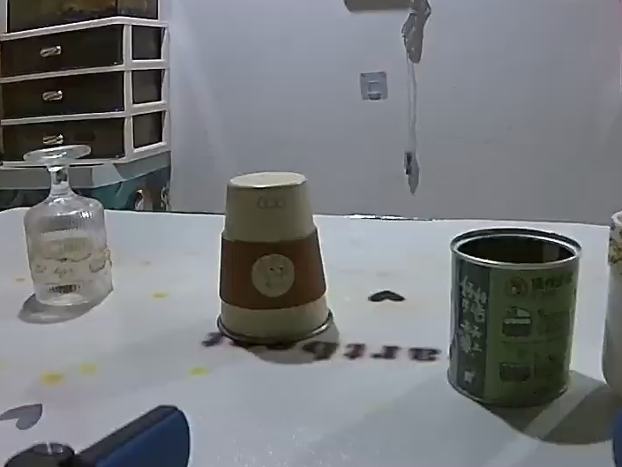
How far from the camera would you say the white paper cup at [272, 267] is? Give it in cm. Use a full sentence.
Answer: The z-distance from the camera to the white paper cup at [272, 267] is 41.9 cm.
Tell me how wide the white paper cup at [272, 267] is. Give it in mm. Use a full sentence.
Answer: To grasp the white paper cup at [272, 267], the gripper must open about 67 mm.
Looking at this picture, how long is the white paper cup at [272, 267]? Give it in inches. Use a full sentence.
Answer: The real-world length of the white paper cup at [272, 267] comes to approximately 4.4 in.
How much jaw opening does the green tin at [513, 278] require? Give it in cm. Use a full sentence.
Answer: The green tin at [513, 278] is approximately 6.6 cm in width.
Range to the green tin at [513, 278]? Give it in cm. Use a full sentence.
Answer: Seen from the camera, the green tin at [513, 278] lies at a depth of 32.9 cm.
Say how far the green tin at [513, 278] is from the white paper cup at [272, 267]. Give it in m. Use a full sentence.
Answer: The direct distance between the green tin at [513, 278] and the white paper cup at [272, 267] works out to 0.167 m.
